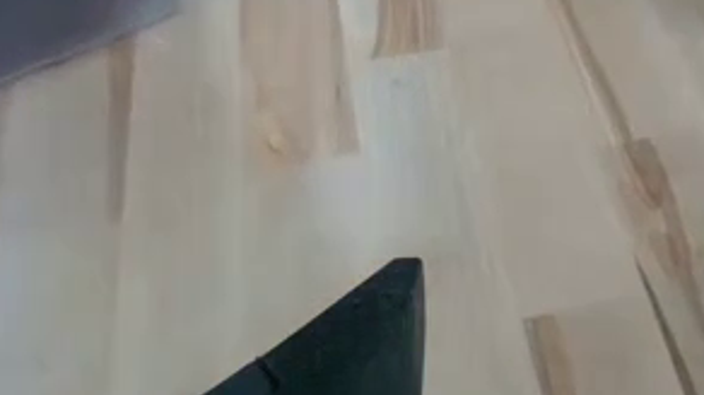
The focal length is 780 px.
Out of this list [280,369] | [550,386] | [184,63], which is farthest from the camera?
[184,63]

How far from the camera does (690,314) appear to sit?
24.8 centimetres

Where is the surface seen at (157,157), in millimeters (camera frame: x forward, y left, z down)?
(320, 71, -16)

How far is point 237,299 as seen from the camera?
279 millimetres

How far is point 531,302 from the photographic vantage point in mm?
260

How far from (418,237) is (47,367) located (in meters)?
0.125

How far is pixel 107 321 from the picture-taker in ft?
0.926

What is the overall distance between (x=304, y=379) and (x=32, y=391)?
22.3 cm

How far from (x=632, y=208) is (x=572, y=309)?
47 millimetres

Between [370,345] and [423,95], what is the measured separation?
9.75 inches

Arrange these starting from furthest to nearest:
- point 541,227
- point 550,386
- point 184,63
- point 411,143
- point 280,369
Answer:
point 184,63 → point 411,143 → point 541,227 → point 550,386 → point 280,369

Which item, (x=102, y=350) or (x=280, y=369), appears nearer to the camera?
(x=280, y=369)

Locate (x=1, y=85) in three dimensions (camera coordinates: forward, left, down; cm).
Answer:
(35.4, 14.0, -4.6)

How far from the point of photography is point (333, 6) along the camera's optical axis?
35.7 centimetres

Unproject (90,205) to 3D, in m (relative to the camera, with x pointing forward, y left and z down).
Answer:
(0.312, 0.093, 0.003)

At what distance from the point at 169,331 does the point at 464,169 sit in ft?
0.379

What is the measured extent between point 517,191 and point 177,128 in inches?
5.35

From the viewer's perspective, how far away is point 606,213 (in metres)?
0.275

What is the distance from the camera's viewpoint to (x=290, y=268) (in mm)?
283

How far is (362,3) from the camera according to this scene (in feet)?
1.166

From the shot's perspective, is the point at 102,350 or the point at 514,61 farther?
the point at 514,61

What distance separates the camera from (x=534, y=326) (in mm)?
255
